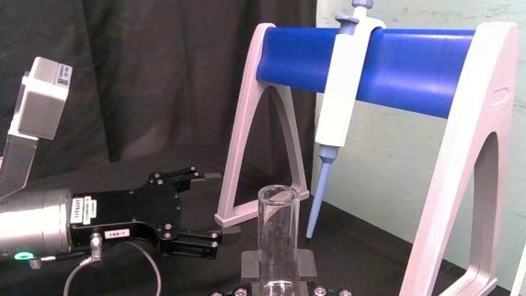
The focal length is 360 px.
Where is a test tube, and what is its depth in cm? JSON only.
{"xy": [278, 199], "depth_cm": 13.9}
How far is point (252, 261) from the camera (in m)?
0.150
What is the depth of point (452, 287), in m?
0.379
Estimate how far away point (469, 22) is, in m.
0.624
